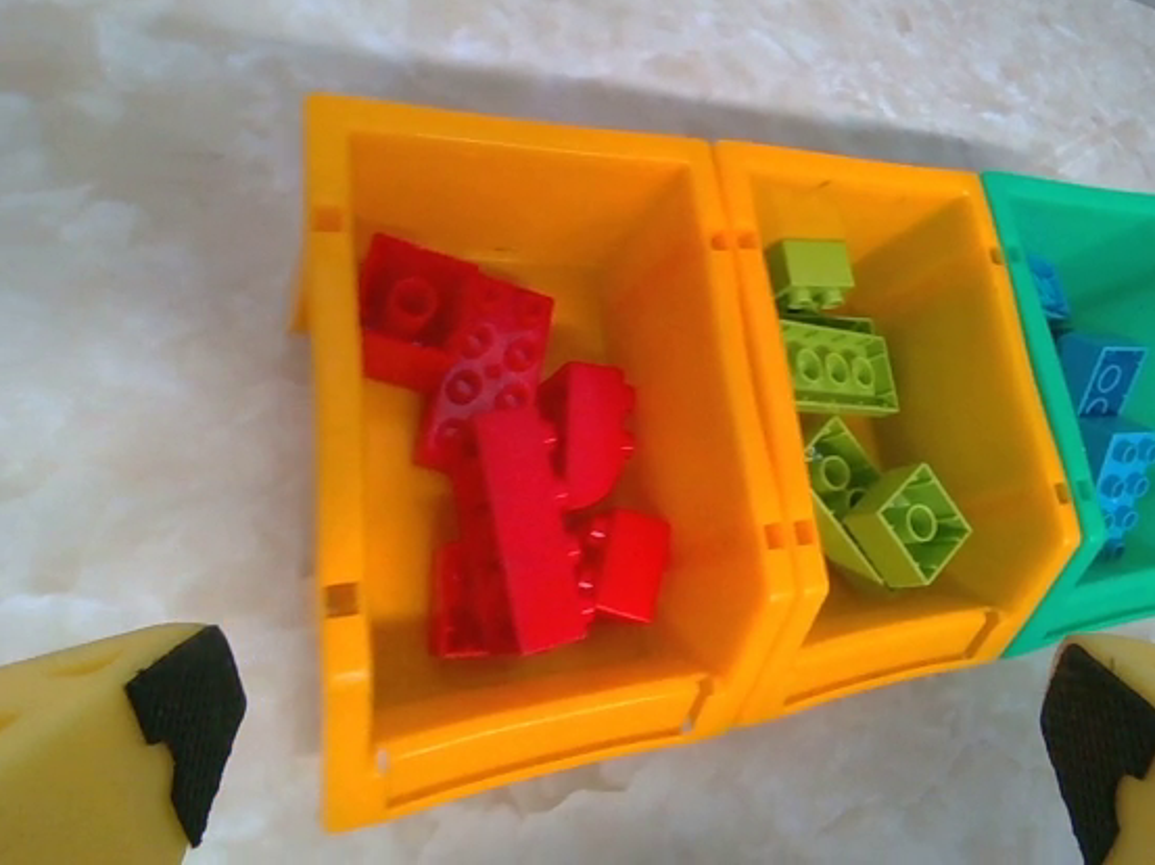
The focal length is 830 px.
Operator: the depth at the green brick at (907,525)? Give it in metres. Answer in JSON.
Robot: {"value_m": 0.287}
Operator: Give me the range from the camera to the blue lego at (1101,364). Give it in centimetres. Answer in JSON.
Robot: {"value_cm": 35.6}
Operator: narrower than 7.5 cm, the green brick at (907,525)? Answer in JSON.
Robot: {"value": true}
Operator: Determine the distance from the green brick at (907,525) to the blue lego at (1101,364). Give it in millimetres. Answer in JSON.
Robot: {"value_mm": 140}
